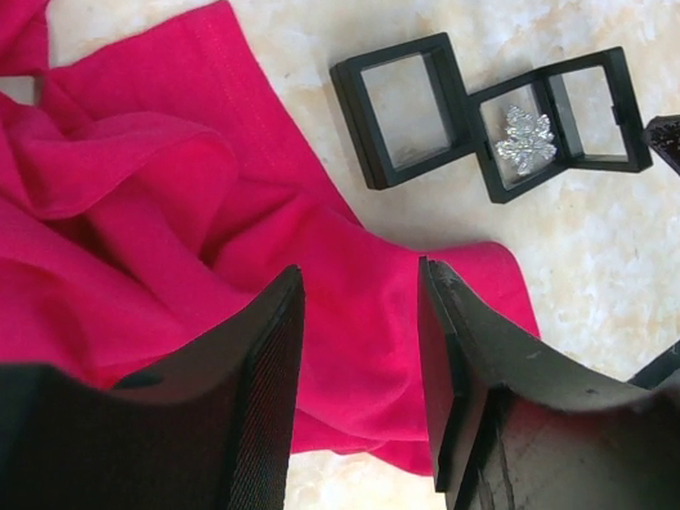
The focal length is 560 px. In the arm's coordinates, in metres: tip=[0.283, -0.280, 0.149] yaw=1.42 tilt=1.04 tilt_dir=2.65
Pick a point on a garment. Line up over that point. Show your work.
Garment: at (52, 233)
Spot straight below the gripper: (239, 264)
Error right in the picture ≈ -0.074 m
Error up in the picture ≈ 0.011 m
Picture right, in the arm's axes = (cos(yaw), sin(yaw)) = (cos(1.42), sin(1.42)) = (0.150, 0.989)
Picture up, in the arm's axes = (-sin(yaw), cos(yaw)) = (-0.989, 0.150)
Move = error right × picture right + error up × picture up = -0.074 × (0.150, 0.989) + 0.011 × (-0.989, 0.150) = (-0.022, -0.072) m
Goal = tip + move = (0.283, -0.280) + (-0.022, -0.072) = (0.261, -0.352) m
Distance to move = √((-0.022)² + (-0.072)²) = 0.075 m
Lined up before moving (within 0.02 m)? 0.075 ≥ 0.02, so no
